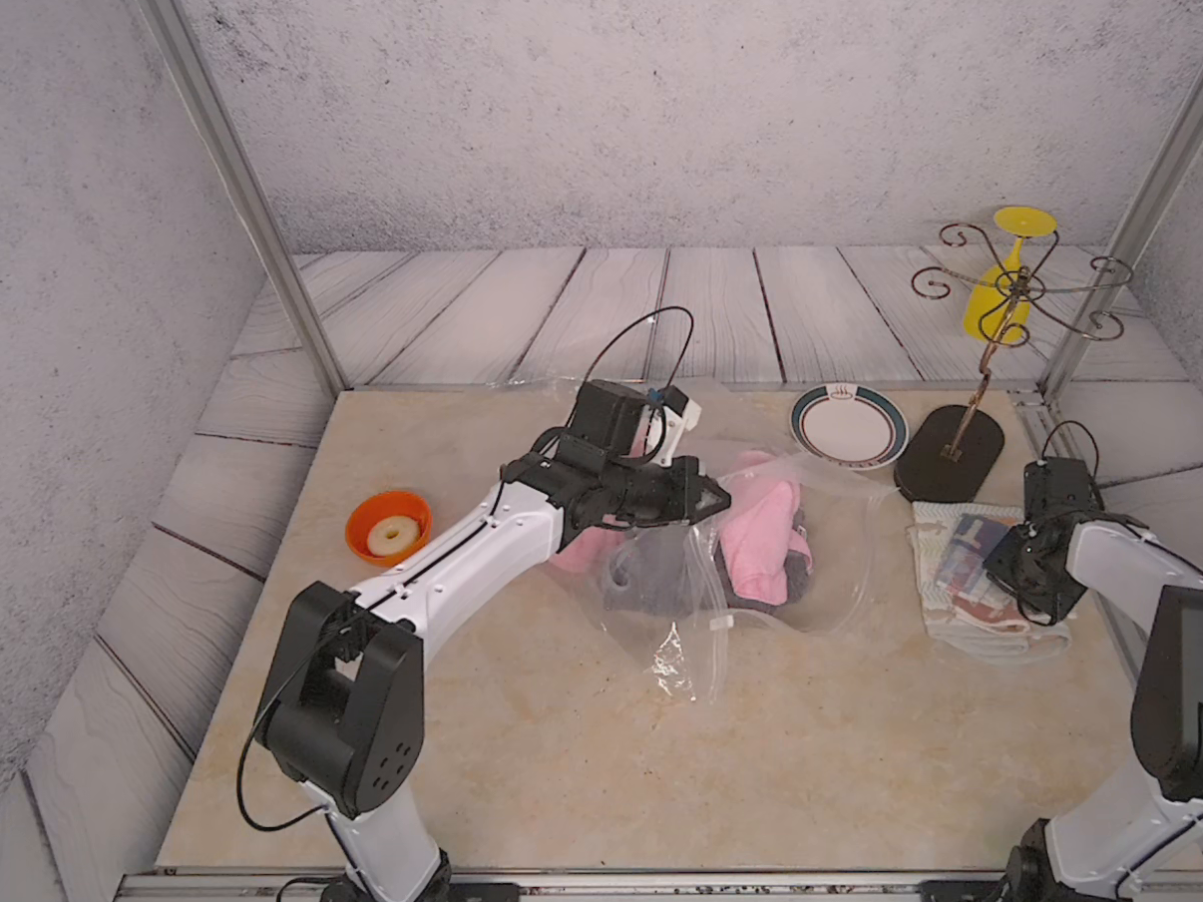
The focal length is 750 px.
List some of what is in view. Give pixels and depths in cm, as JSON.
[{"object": "yellow plastic goblet", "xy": [1000, 305], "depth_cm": 89.2}, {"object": "metal cup stand dark base", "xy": [964, 444], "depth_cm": 111.1}]
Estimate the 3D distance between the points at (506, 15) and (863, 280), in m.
0.604
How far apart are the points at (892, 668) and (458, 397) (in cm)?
76.9
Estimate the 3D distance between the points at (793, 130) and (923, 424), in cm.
48.5
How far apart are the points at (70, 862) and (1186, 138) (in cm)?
143.6
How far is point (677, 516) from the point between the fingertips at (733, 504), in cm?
10.8
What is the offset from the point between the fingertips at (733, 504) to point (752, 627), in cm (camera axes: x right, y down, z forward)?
2.4, 14.1, 2.4
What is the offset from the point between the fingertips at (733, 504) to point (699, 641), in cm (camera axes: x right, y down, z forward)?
-3.8, 14.7, -1.4
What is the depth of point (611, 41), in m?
0.872
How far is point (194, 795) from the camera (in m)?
0.836
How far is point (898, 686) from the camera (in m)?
0.915
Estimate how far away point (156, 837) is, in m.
0.801
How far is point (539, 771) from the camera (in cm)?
85.1
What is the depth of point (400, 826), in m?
0.580
